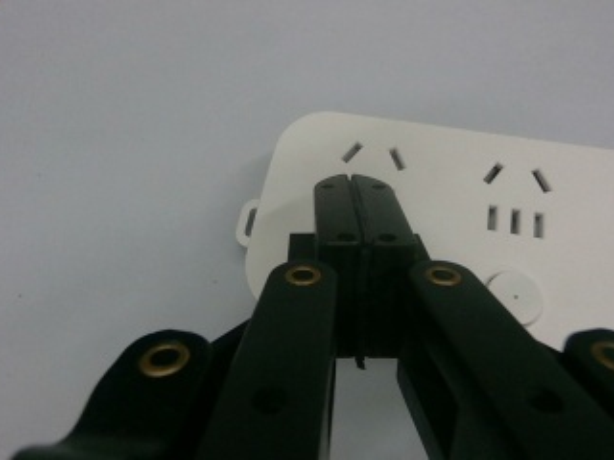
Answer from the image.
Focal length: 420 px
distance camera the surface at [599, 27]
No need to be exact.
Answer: 18cm
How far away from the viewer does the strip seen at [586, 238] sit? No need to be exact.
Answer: 11cm
